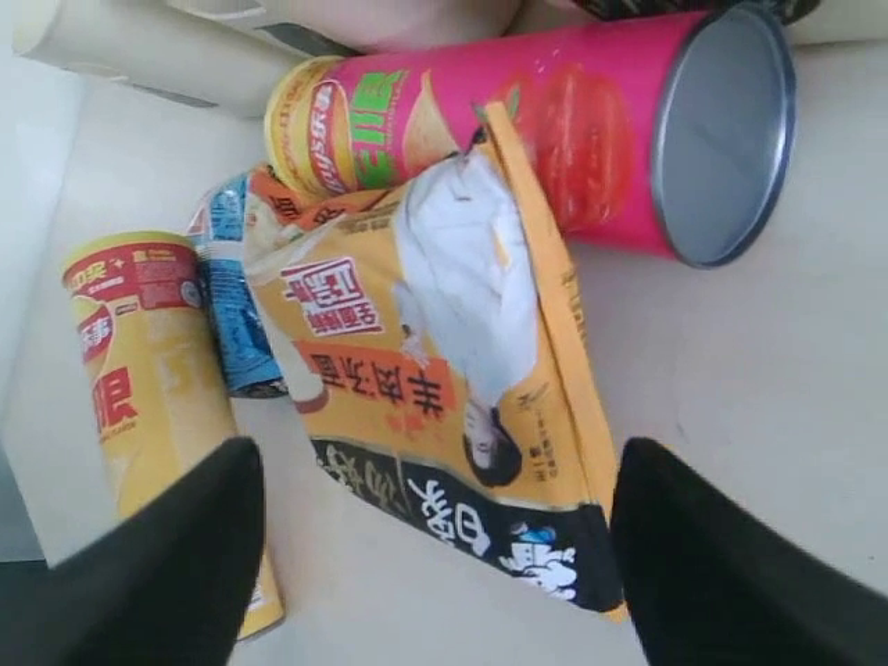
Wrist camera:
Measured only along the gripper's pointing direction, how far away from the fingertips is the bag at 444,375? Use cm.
7.5 cm
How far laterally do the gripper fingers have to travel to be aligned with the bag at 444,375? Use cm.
right 0.2 cm
